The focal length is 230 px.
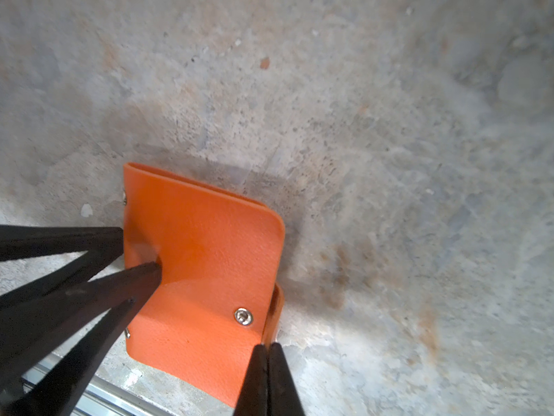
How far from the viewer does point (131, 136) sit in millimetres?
107

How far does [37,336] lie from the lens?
58 millimetres

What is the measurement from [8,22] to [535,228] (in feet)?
0.75

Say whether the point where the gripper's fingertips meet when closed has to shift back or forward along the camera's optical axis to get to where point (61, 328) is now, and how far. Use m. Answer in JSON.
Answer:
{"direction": "back", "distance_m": 0.027}

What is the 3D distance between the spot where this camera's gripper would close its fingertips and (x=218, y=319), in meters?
0.03

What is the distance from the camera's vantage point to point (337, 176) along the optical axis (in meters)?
0.10

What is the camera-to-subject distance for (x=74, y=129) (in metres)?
0.11

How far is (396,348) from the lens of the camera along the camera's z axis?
0.360ft

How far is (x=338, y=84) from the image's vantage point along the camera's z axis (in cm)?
8.8

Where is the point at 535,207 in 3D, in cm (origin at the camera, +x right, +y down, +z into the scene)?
(8.9, 0.0, 8.6)

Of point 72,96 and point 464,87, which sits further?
point 72,96

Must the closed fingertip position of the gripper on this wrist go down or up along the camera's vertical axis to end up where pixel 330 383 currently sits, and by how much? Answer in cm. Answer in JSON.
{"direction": "down", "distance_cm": 3.2}

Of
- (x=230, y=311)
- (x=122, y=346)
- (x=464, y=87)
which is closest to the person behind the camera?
(x=464, y=87)

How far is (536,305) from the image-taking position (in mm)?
94

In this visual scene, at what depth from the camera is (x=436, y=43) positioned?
8.0cm

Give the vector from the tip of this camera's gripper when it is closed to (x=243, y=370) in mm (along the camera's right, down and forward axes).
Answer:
(-10, 18, 19)

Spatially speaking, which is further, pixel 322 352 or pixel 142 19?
pixel 322 352

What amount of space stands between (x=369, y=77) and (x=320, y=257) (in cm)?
6.7

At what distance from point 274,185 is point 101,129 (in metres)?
0.09

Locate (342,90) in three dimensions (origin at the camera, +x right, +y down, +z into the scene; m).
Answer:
(0.023, -0.039, 0.088)

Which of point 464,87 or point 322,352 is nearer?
point 464,87

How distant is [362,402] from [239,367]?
7.0cm

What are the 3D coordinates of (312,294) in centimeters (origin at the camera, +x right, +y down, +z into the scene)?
(1.6, 3.9, 11.1)

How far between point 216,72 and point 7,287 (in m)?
0.21

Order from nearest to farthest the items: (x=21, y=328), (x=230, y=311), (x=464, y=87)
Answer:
(x=21, y=328) → (x=464, y=87) → (x=230, y=311)

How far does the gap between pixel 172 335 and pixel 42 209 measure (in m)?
0.11

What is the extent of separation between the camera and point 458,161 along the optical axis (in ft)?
0.28
